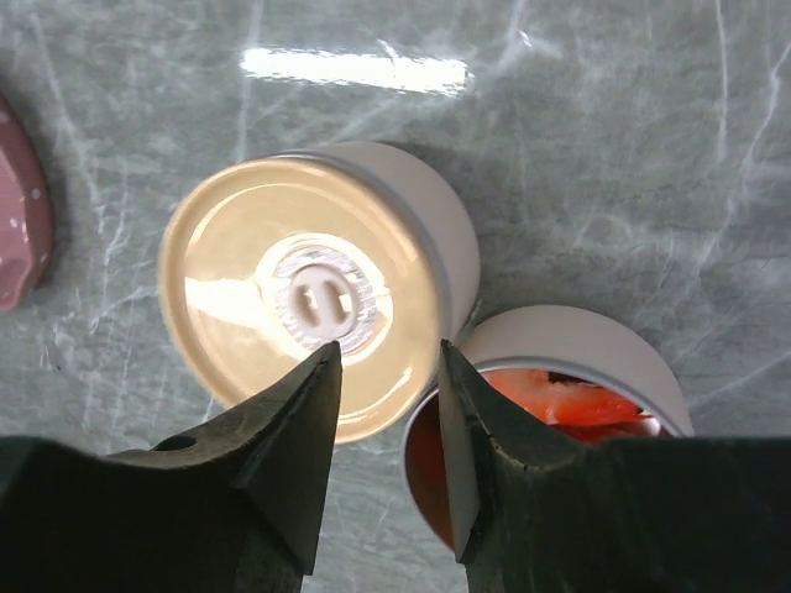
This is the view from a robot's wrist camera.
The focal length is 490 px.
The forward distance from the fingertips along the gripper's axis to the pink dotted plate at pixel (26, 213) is 0.150 m.
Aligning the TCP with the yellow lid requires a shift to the left.
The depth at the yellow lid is 0.186 m.
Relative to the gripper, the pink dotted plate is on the left.
